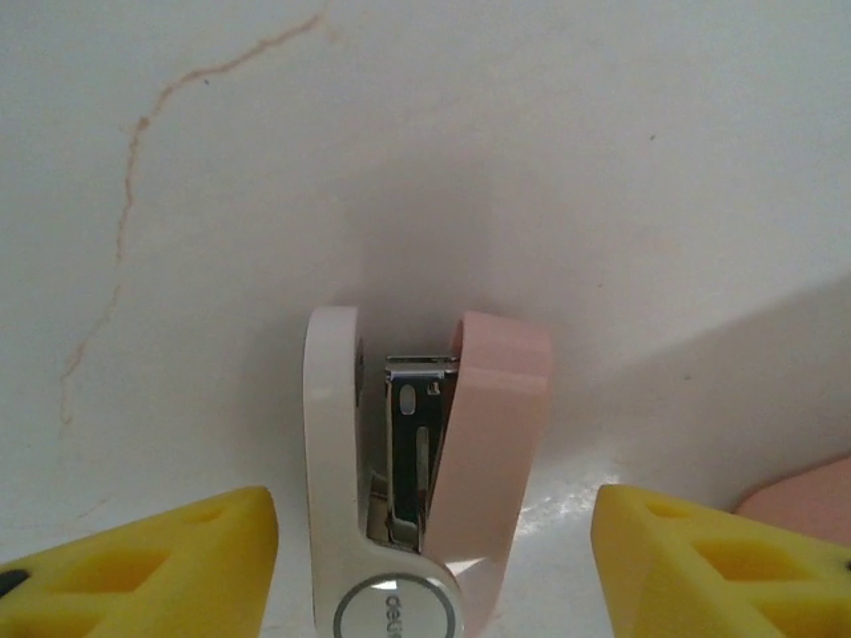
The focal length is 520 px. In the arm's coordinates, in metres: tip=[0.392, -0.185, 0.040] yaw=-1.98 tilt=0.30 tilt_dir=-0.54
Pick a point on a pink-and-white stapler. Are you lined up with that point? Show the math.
Pink-and-white stapler: pixel (495, 425)
Spot straight below the gripper: (434, 512)
Offset right in the image ≈ 0.010 m
Offset up in the image ≈ 0.017 m
Image right, in the arm's axes = (cos(yaw), sin(yaw)) = (cos(-1.98), sin(-1.98)) = (-0.398, -0.917)
Image up, in the arm's axes = (-sin(yaw), cos(yaw)) = (0.917, -0.398)
Move = offset right × image right + offset up × image up = 0.010 × (-0.398, -0.917) + 0.017 × (0.917, -0.398) = (0.012, -0.016) m
Target = tip + move = (0.392, -0.185) + (0.012, -0.016) = (0.404, -0.201) m
Length of the move = √(0.012² + (-0.016)²) = 0.02000 m
Lined up (within 0.02 m)? 0.02000 ≥ 0.02, so no
